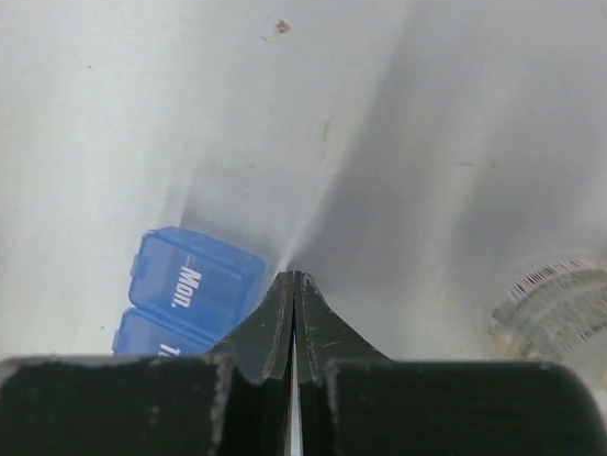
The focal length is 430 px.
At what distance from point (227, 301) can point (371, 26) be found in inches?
3.84

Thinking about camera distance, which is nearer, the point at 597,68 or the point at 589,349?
the point at 589,349

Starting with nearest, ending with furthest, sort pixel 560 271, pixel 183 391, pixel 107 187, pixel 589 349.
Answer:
1. pixel 183 391
2. pixel 589 349
3. pixel 560 271
4. pixel 107 187

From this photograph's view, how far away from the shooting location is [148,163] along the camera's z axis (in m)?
0.159

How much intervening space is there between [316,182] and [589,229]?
8.5cm

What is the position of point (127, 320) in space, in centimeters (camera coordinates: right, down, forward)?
(-6.0, 3.1, 14.4)

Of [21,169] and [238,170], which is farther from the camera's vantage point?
[21,169]

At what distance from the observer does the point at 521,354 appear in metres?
0.101

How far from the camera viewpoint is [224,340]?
0.087m

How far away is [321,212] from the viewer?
0.147m

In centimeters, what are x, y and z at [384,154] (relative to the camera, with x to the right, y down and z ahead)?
(2.6, -2.4, 14.0)

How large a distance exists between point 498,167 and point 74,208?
0.512 ft

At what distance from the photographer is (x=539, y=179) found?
0.131 meters

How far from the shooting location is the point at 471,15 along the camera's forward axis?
5.05 inches

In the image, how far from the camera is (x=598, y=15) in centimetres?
12.1

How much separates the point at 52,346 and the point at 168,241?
0.092 m

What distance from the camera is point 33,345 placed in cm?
18.4

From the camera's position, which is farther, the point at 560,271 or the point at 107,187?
the point at 107,187

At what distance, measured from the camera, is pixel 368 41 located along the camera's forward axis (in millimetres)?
136

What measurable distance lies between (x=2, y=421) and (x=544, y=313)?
4.16 inches

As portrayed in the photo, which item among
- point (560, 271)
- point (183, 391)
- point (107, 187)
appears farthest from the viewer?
point (107, 187)

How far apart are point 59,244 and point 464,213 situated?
0.510ft

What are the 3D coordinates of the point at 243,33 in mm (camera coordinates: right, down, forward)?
(-20, -65, 144)
